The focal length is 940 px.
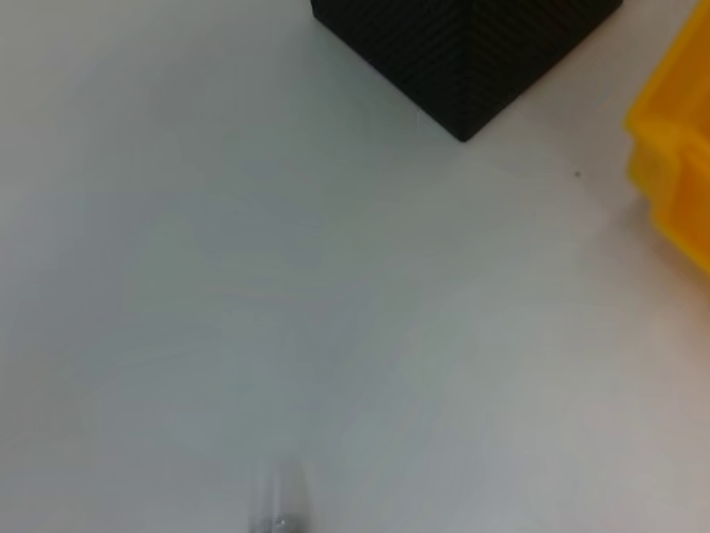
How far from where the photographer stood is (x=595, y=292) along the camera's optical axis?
0.270 metres

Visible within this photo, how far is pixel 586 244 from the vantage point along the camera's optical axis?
0.276 meters

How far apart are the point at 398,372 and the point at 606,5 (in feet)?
0.425

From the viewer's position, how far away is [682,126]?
0.218 metres

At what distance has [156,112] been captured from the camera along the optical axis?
1.012ft

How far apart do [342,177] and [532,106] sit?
0.063m

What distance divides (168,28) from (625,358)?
0.602 ft

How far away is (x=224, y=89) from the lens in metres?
0.309

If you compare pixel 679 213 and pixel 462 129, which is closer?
pixel 679 213

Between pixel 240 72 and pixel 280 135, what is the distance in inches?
1.13

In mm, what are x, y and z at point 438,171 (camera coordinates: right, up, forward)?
(26, 29, 290)

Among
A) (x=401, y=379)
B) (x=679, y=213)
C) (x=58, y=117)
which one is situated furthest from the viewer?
(x=58, y=117)

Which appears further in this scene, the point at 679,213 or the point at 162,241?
the point at 162,241

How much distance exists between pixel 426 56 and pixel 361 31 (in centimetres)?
3.3

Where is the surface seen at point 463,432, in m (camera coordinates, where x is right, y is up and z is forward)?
(0.030, -0.046, 0.258)

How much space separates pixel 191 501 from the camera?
0.258 meters

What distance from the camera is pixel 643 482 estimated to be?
24.9 centimetres

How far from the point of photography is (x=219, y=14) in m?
0.321

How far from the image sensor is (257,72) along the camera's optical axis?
311mm

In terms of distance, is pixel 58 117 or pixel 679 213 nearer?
pixel 679 213

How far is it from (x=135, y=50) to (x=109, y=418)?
0.127m

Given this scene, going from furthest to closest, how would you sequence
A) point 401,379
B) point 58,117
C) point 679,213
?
point 58,117
point 401,379
point 679,213

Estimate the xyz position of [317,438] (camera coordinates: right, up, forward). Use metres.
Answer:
(-0.010, -0.048, 0.262)
